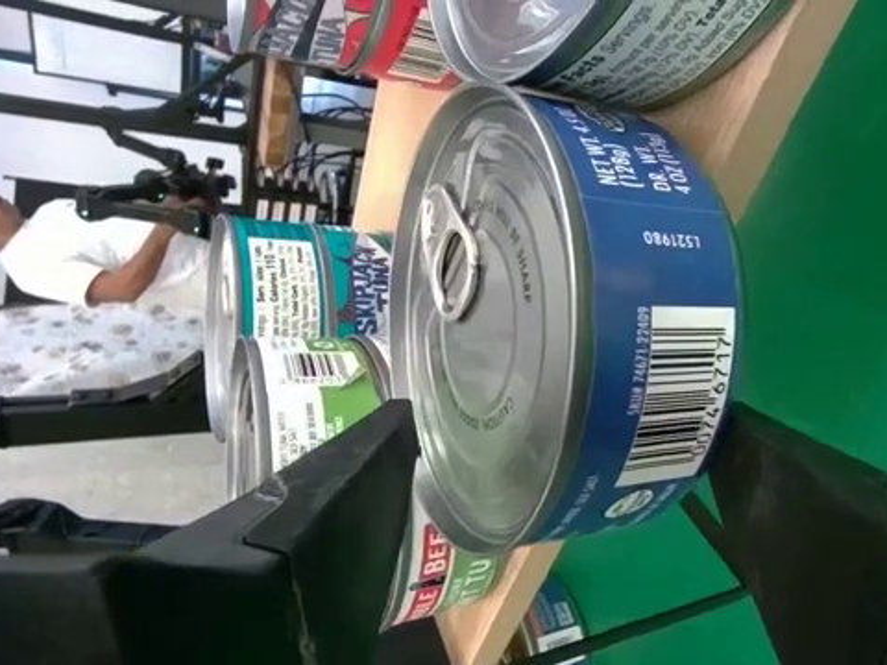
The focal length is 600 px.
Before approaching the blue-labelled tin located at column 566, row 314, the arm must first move 0.4 centimeters to the left and 2.9 centimeters up.
